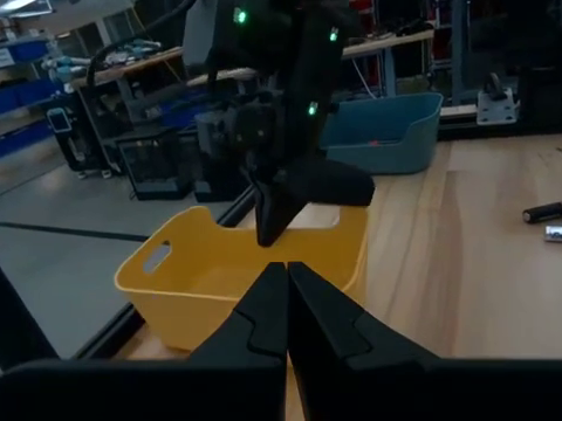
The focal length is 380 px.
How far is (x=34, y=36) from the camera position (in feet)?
13.86

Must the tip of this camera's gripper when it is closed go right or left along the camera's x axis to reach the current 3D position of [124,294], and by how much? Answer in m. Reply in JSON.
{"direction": "left", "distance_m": 0.128}

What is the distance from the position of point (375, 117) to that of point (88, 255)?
7.230 feet

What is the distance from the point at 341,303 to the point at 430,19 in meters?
3.02

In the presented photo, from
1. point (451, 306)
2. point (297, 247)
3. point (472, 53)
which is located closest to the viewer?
point (451, 306)

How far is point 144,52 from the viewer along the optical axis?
147.38 inches

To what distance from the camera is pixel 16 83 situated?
13.173ft

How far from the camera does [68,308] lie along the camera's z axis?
6.006 feet

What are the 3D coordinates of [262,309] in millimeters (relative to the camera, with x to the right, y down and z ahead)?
(-4, 19, 74)

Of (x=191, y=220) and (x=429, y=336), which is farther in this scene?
(x=191, y=220)

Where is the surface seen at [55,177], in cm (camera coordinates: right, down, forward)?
(-265.0, -39.2, 422.5)

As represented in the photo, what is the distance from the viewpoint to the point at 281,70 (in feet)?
1.00

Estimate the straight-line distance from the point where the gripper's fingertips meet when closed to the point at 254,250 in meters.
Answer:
0.29

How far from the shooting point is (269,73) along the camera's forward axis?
0.31m

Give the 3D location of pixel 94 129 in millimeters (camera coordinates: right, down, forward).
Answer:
(-1818, -791, 3538)

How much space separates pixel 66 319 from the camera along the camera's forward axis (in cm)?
174.2

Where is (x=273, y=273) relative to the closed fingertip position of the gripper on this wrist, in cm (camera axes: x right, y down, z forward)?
(-0.3, -0.4, -1.4)

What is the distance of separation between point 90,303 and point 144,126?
6.392ft

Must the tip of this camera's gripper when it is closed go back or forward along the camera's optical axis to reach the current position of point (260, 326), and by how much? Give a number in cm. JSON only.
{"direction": "back", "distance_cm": 4.3}

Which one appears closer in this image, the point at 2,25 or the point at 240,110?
the point at 240,110

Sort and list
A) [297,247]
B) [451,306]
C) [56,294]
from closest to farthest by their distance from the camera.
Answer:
[451,306] → [297,247] → [56,294]

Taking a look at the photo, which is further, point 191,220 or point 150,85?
point 150,85

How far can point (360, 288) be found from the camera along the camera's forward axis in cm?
29.4

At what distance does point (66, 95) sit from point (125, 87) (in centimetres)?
66.0

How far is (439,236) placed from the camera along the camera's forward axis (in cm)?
41.1

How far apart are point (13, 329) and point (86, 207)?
230.9 cm

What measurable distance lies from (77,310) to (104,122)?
7.816 feet
